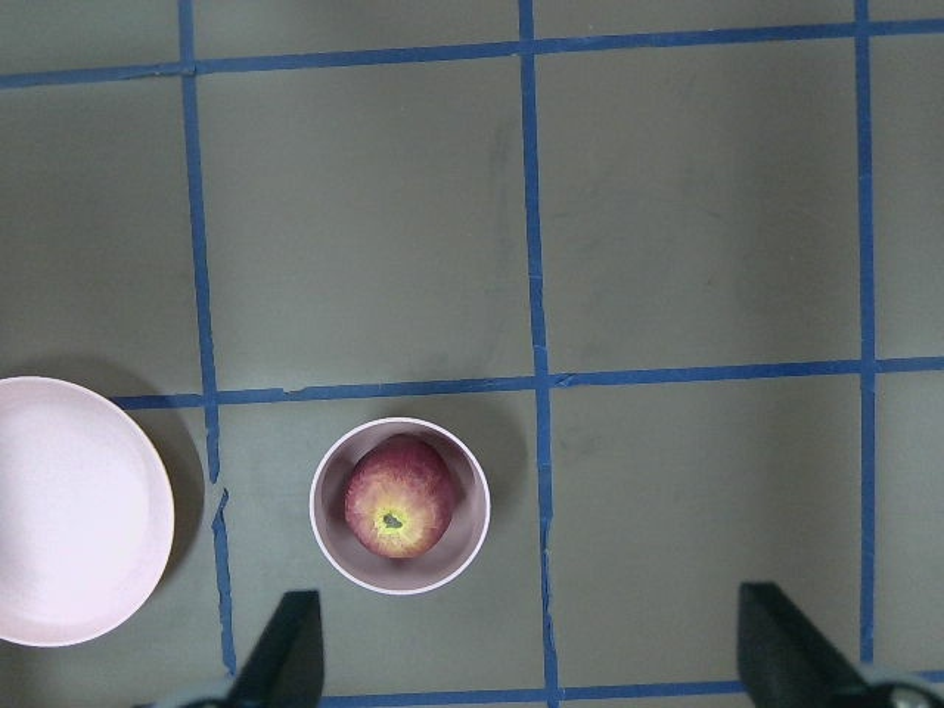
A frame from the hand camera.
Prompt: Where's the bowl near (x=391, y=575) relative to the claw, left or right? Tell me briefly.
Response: The answer is left.

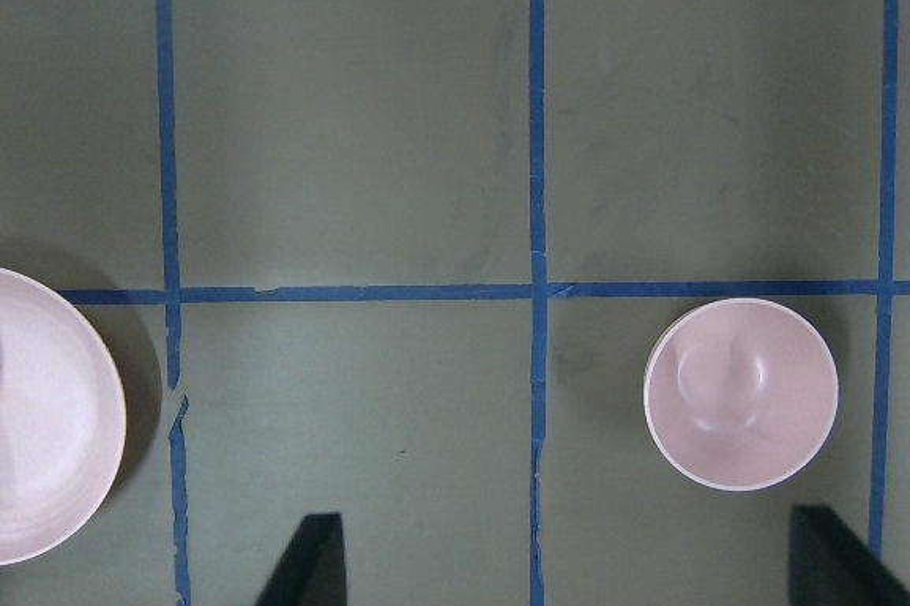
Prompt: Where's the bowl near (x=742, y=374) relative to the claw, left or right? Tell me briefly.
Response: The answer is right.

